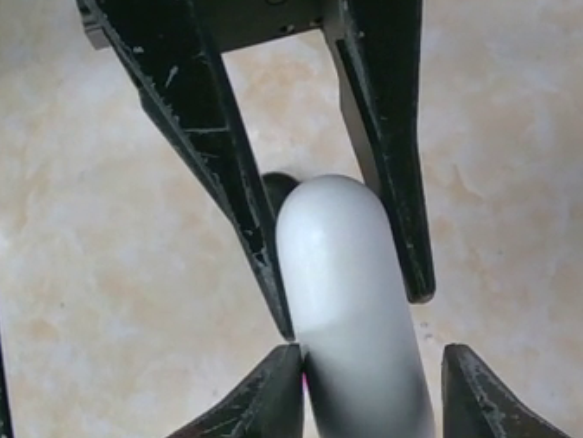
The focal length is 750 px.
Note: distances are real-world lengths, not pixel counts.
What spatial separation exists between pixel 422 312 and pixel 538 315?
64 millimetres

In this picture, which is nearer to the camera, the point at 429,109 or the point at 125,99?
the point at 429,109

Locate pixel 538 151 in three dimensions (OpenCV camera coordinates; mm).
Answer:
(141, -38, 412)

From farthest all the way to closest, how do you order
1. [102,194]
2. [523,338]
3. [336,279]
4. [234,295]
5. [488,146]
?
1. [102,194]
2. [234,295]
3. [488,146]
4. [523,338]
5. [336,279]

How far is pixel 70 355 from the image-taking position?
18.84 inches

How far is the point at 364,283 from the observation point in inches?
5.62

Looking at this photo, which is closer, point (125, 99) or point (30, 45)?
point (125, 99)

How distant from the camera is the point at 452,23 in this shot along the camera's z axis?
1.464 ft

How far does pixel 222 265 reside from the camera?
1.506 feet

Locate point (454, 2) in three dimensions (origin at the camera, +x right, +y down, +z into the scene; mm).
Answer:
(99, -130, 449)

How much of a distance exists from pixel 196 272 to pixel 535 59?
0.779ft

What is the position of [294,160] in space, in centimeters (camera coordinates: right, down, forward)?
(0.4, -3.5, 45.9)

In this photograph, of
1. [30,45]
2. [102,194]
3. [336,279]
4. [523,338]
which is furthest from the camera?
[30,45]

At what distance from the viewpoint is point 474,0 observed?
445 millimetres

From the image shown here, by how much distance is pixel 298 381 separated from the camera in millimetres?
139

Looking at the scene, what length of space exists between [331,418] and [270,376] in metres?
0.024

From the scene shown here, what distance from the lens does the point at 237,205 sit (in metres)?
0.157

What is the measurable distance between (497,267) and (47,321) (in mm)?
281

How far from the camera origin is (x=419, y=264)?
0.540 feet

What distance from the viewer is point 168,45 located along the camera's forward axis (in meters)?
0.143

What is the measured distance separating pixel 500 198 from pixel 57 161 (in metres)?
0.287

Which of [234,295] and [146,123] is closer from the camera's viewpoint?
[234,295]

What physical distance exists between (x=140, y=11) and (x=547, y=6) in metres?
0.351
